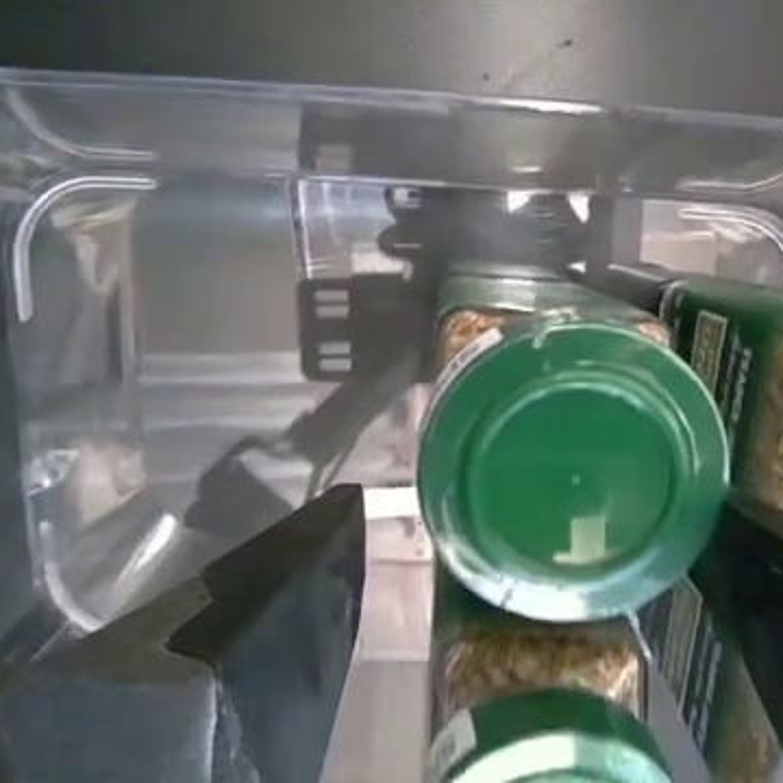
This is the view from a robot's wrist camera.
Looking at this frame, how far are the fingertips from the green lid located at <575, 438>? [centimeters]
2.1

